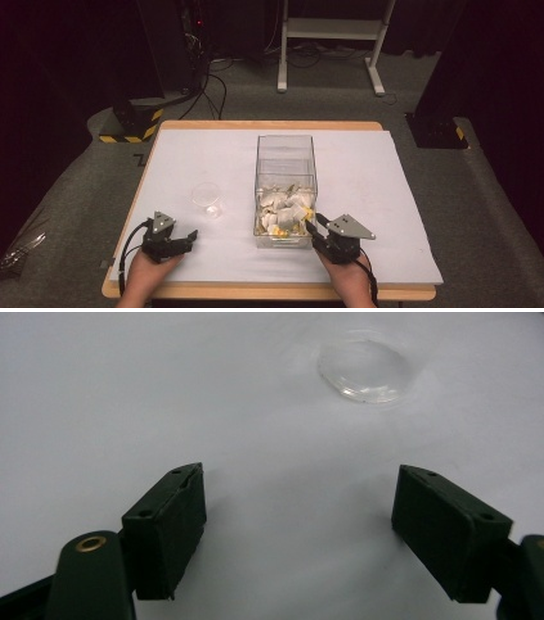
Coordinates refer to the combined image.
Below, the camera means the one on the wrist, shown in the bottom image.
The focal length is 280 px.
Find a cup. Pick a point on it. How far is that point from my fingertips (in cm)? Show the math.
Where the fingertips would meet: pixel (296, 484), depth ≈ 11.4 cm
Cup: pixel (366, 370), depth ≈ 14.6 cm
Forward = object depth - fingertip depth = 14.6 - 11.4 = 3.2 cm
Right of the fingertips ≈ 4.0 cm
Down from the fingertips ≈ -5.8 cm
Straight-line distance = sqrt(forward^2 + right^2 + down^2) = sqrt(3.2^2 + 4.0^2 + (-5.8)^2) = 7.7 cm
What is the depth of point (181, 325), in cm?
16.5
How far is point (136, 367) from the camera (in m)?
0.147
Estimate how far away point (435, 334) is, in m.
0.161
